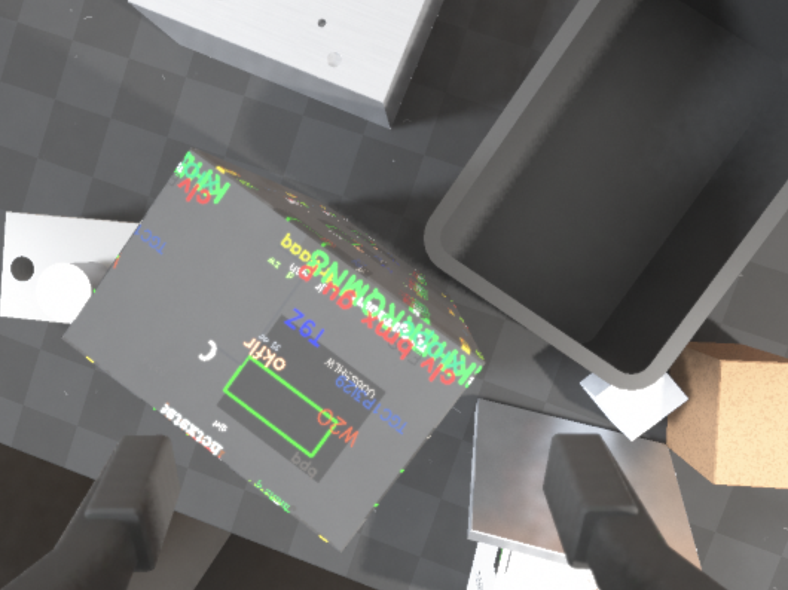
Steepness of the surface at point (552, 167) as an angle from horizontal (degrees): 0°
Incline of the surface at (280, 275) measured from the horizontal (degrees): 0°
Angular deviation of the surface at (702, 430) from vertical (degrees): 0°
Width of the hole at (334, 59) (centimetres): 0.8 cm
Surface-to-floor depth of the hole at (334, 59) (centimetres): 0.3 cm
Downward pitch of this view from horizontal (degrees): 85°
